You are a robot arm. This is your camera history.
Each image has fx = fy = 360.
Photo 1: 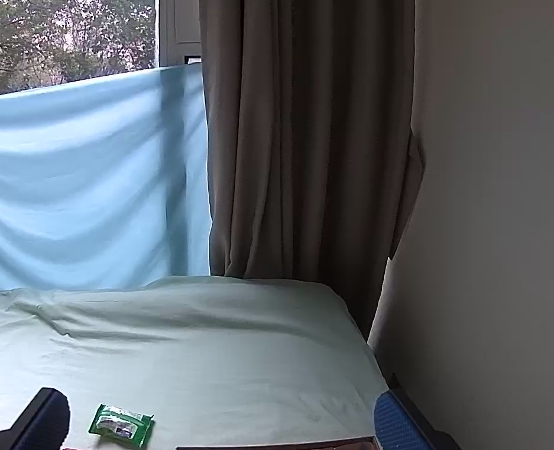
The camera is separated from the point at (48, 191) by 39.1 inches.
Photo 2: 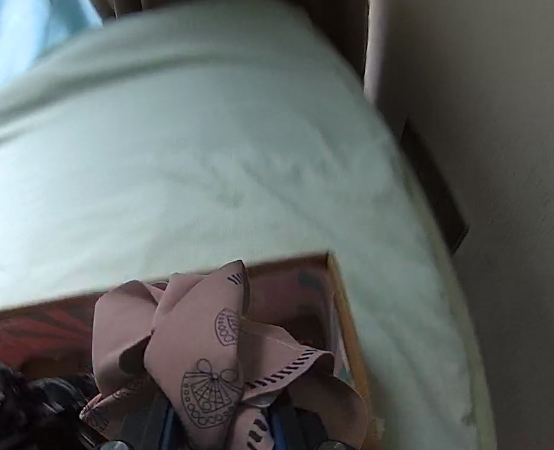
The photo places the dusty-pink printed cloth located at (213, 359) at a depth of 3.5 inches.
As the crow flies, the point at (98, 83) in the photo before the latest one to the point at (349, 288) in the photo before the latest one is 38.6 inches.
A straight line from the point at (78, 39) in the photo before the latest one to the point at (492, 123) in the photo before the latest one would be 43.8 inches long.
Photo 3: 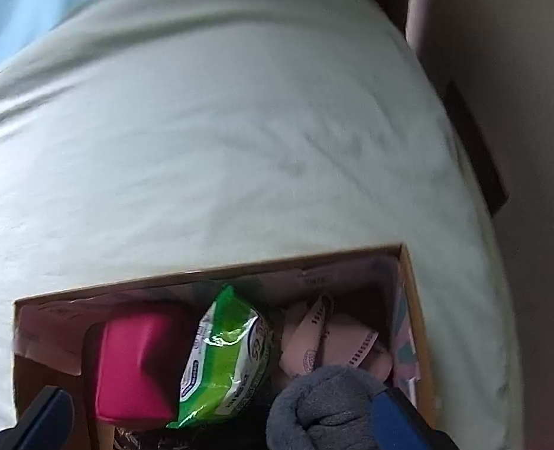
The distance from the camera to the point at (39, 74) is 18.1 inches.
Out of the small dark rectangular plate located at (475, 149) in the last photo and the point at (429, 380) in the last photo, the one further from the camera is the small dark rectangular plate located at (475, 149) in the last photo.
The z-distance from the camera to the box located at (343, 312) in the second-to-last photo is 7.0 inches.
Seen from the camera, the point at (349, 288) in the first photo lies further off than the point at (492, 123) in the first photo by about 18.7 inches.
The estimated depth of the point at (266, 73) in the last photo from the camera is 15.5 inches.
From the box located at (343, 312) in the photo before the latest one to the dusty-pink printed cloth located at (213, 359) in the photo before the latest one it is 4.0 inches.
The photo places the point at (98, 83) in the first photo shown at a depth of 36.4 inches.
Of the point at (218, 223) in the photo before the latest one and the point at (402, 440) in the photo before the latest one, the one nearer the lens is the point at (402, 440) in the photo before the latest one.
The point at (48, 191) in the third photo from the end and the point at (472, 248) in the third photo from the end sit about 46.8 inches from each other.
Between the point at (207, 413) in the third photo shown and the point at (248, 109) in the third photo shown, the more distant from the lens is the point at (248, 109) in the third photo shown.
